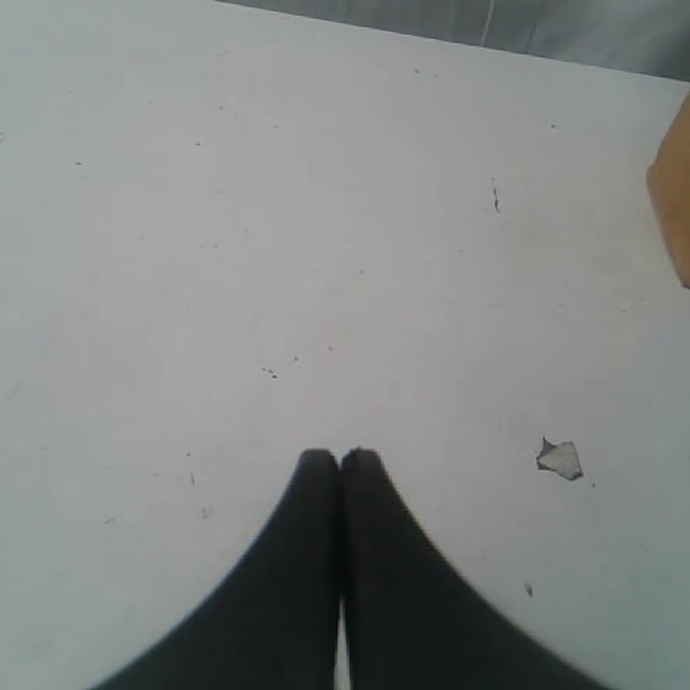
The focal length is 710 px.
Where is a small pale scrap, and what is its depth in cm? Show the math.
Pixel: (558, 459)
Edge pixels: (541, 450), (580, 464)
Apparent size = sqrt((580 - 541)**2 + (464 - 450)**2) = 41 px
Actual size ~ 1.8 cm
Depth = focal length * actual size / apparent size = 710 * 1.8 / 41 = 31.2 cm
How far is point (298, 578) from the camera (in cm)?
7.8
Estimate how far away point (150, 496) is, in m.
0.278
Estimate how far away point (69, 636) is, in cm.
23.7
